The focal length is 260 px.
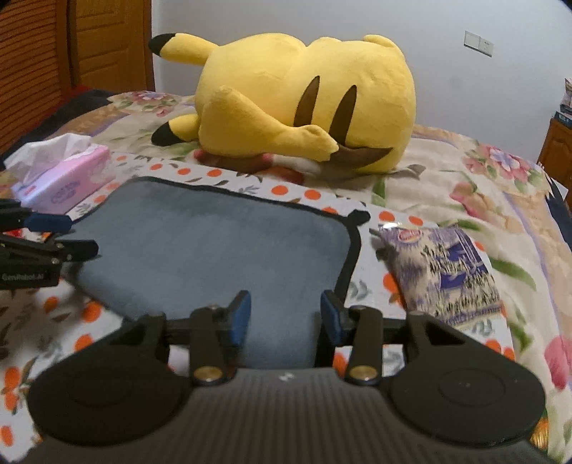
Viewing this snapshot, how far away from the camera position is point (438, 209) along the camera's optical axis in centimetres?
36.7

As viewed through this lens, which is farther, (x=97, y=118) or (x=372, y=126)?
(x=97, y=118)

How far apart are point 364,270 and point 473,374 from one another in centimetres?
20.0

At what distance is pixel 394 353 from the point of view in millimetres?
171

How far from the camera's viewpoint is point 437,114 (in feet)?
3.881

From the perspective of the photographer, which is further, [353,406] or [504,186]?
[504,186]

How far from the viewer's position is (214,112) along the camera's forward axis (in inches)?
12.82

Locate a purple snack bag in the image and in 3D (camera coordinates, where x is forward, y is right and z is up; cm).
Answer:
[443, 264], at (21.0, 14.2, -2.8)

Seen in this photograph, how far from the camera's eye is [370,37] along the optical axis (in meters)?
0.364

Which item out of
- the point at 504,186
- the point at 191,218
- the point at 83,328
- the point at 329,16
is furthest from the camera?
the point at 329,16

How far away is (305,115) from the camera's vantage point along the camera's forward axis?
374 millimetres

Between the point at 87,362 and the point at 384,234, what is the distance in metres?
0.256

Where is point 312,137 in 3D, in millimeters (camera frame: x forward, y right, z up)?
(343, 34, 131)

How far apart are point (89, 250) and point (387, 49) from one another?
1.605 feet

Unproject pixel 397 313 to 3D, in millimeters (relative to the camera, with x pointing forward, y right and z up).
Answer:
(207, 95, -69)

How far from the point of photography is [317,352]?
15.3 centimetres

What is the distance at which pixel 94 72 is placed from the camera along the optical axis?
100.5cm

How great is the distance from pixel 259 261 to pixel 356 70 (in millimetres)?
306
